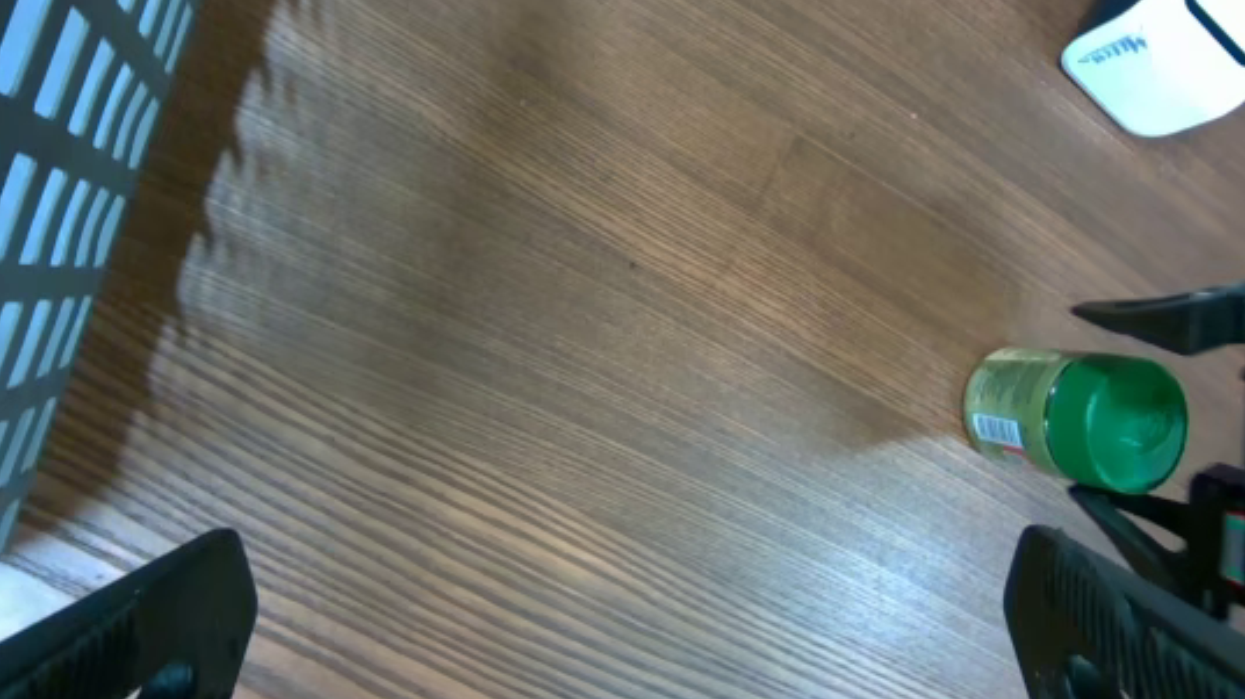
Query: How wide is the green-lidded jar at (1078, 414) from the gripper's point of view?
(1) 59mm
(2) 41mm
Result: 1
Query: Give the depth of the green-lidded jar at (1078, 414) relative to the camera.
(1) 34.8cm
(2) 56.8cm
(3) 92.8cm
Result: 1
